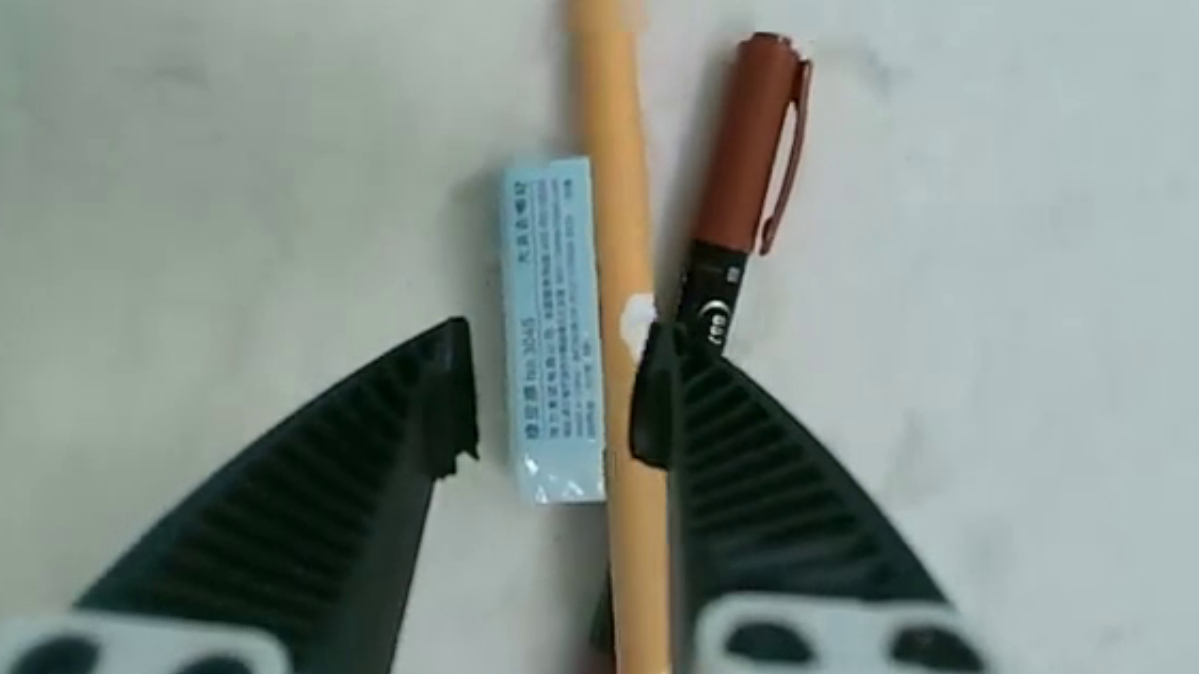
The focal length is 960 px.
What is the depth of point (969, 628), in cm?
7.9
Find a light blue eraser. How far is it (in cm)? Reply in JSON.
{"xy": [547, 197], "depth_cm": 18.1}
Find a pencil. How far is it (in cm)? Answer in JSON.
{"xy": [604, 15], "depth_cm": 19.1}
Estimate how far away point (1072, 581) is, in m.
0.200
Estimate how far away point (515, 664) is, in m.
0.187
